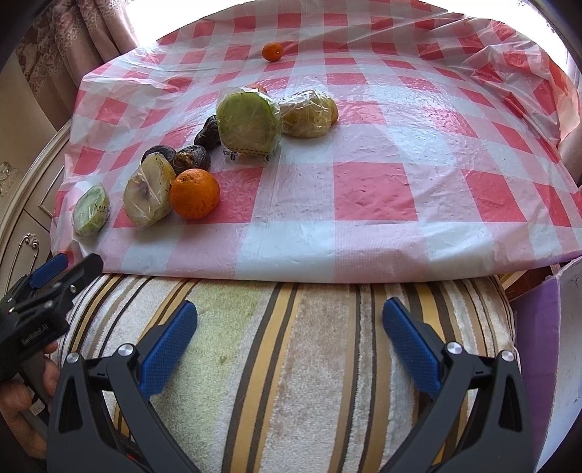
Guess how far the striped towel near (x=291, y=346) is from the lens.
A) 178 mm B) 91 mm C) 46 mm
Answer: B
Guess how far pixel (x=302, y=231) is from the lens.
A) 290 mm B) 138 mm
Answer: B
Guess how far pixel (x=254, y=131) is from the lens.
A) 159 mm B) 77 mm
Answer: A
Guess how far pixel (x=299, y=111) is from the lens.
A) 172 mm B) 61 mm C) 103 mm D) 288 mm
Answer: A
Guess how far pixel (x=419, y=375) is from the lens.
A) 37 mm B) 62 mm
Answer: B
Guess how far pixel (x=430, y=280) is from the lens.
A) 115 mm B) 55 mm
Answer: A
